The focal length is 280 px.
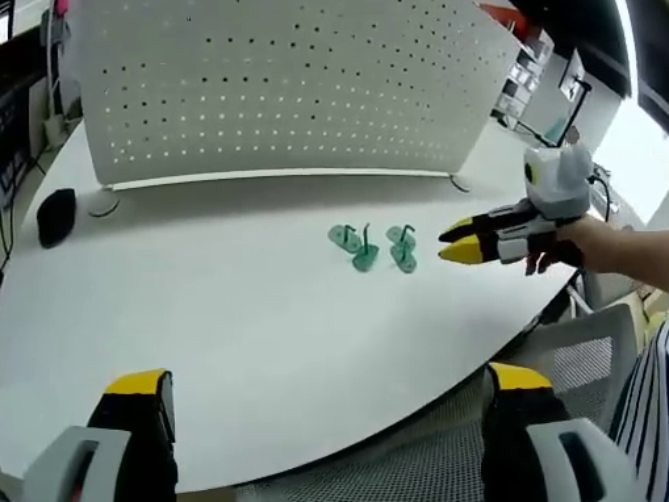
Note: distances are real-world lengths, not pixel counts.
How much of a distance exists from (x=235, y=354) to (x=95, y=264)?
201 millimetres

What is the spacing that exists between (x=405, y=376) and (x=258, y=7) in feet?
1.424

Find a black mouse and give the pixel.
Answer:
[57, 216]

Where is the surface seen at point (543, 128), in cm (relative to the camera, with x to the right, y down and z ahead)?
(375.8, -213.3, 355.6)

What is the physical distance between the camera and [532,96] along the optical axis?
3.477m

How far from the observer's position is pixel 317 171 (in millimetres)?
449

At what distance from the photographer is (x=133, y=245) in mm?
268

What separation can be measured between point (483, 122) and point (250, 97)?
19.10 inches

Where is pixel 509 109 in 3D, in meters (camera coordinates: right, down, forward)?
(2.802, -2.200, 3.355)

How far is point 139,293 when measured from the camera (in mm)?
235

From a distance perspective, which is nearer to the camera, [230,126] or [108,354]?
[108,354]

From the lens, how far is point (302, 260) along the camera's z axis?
1.065 feet

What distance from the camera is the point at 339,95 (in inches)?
13.89

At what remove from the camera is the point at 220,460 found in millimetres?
163

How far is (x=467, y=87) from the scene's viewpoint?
0.412m

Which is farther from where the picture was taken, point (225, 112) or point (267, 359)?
point (225, 112)

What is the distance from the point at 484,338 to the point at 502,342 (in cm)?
3.6

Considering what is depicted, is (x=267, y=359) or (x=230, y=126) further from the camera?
(x=230, y=126)
